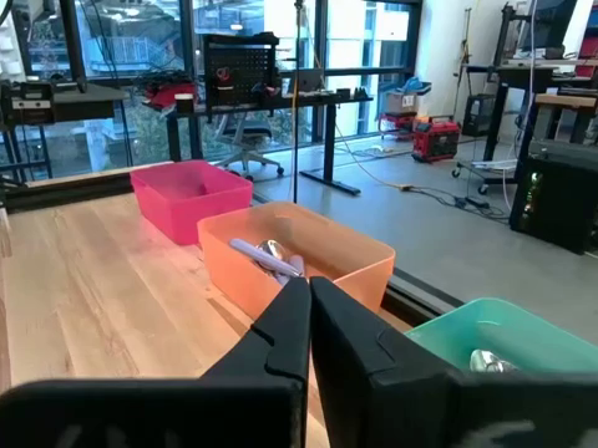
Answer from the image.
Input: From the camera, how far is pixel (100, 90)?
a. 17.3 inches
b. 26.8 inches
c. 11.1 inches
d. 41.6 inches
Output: d.
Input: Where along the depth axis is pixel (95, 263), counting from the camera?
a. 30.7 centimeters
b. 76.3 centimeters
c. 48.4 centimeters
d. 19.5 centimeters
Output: c.
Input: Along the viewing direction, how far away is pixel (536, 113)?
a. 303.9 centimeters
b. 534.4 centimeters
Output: a.
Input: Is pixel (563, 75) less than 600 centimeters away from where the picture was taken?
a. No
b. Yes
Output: b.
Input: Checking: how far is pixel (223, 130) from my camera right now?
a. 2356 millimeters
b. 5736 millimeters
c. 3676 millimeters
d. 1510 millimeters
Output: c.
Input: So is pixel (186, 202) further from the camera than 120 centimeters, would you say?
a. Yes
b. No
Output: b.
